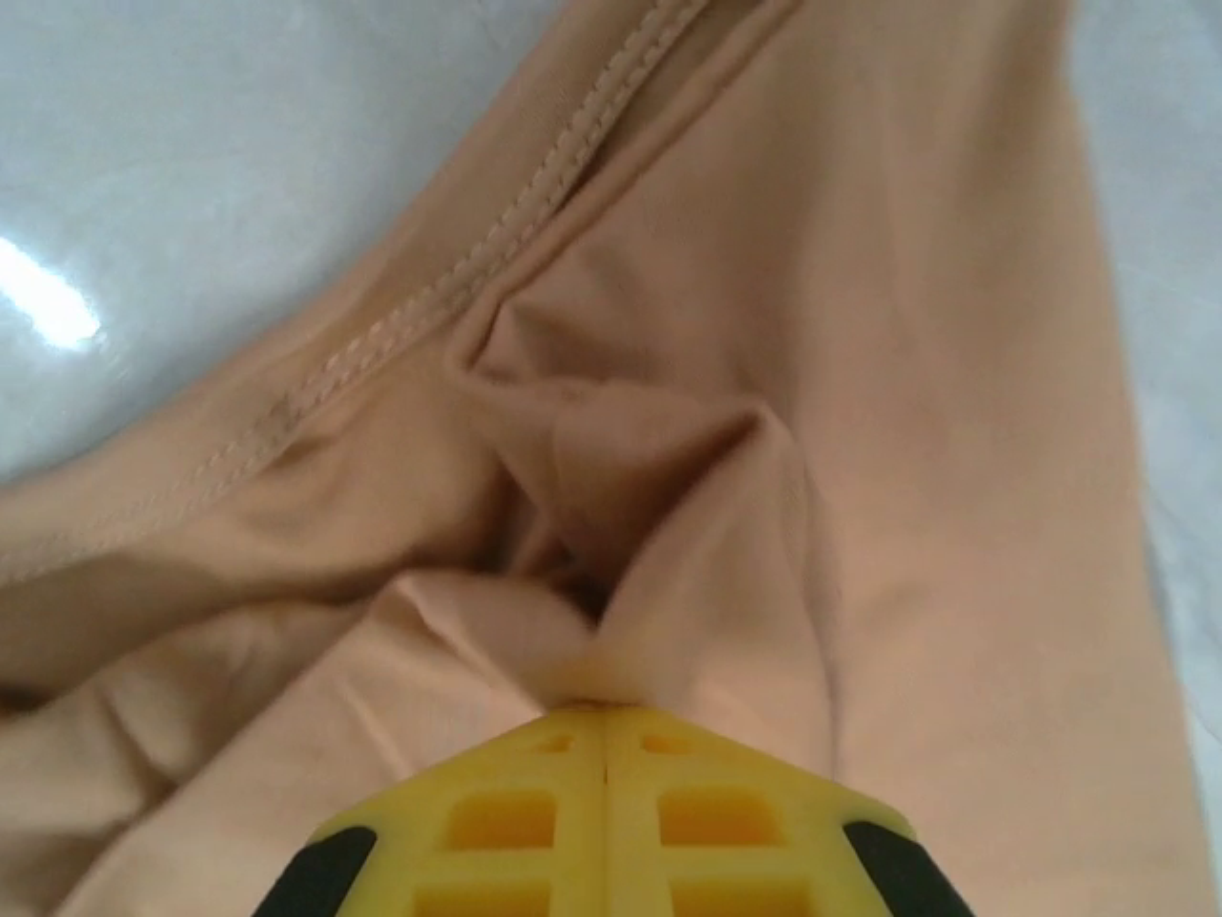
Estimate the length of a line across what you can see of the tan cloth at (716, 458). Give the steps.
True size ≈ 15.3 cm
Opposite edges: (84, 458), (1137, 458)
Size in pixels = 1137 - 84 = 1053 px
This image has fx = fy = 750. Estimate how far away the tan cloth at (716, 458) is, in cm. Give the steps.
Depth = focal length × true size / size in pixels = 750 × 15.3 / 1053 = 10.9 cm
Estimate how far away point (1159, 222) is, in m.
0.109
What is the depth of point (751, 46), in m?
0.086
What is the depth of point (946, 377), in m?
0.108
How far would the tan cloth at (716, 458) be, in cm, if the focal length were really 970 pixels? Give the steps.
Depth = focal length × true size / size in pixels = 970 × 15.3 / 1053 = 14.1 cm
